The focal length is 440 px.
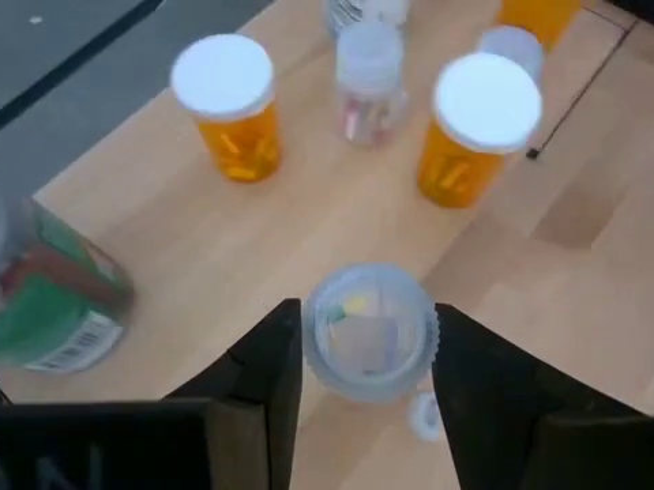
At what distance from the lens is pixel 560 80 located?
0.459 metres

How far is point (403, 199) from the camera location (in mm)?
247

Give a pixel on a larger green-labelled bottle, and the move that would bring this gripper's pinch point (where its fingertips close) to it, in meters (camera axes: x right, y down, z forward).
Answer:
(23, 291), offset (-0.118, -0.004, 0.045)

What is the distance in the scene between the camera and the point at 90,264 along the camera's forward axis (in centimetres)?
19.6

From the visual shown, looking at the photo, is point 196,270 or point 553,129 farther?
point 553,129

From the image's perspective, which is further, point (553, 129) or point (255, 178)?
point (553, 129)

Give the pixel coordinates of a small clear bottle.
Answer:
[369, 334]

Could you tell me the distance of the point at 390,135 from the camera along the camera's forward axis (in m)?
0.264

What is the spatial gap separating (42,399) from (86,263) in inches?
3.02

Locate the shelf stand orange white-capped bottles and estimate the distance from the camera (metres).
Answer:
(232, 115), 0.192 metres

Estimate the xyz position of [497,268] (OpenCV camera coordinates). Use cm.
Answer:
(15.0, 2.1, 38.3)

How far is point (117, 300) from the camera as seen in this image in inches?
8.68

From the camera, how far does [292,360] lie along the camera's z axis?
78 mm

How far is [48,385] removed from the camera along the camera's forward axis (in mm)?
215

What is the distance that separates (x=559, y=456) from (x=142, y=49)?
1536 mm

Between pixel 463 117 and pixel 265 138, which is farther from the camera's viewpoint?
pixel 265 138

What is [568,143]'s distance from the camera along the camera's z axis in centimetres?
42.9

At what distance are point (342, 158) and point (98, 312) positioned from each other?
15.1 cm

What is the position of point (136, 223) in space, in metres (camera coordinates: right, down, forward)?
(-0.107, -0.012, 0.249)

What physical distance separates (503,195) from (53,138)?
1.224 m
